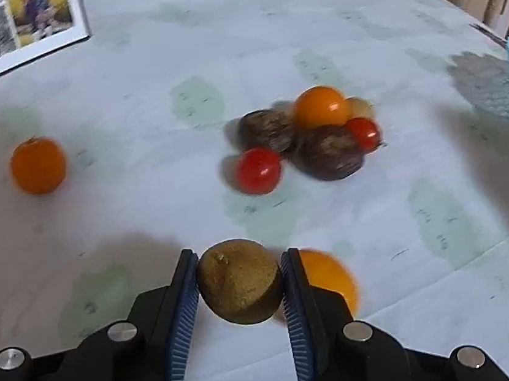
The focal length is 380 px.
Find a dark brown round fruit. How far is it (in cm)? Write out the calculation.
Location: (268, 128)
Edge pixels: (239, 126), (294, 134)
Span in pixels = √((294 − 239)² + (134 − 126)²) = 56 px
True span ≈ 3.8 cm
Distance from the camera = focal length × true span / span in pixels = 380 × 3.8 / 56 = 25.8 cm
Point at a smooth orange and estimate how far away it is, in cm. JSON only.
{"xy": [37, 165], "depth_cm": 21.1}
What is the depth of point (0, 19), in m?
0.310
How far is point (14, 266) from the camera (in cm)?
18.7
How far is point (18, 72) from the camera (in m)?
0.335
